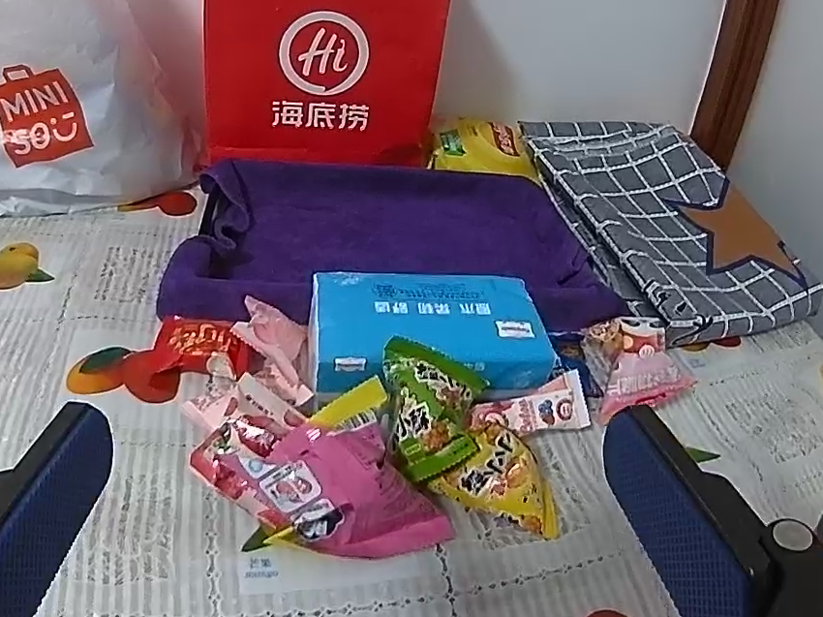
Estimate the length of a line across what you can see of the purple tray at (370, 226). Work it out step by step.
Real size ≈ 34.4 cm
Edge pixels: (188, 239), (587, 255)
Apparent size = sqrt((587 - 188)^2 + (255 - 239)^2) = 399 px
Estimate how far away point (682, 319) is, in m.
0.44
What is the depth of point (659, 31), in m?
0.70
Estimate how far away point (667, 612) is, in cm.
25.9
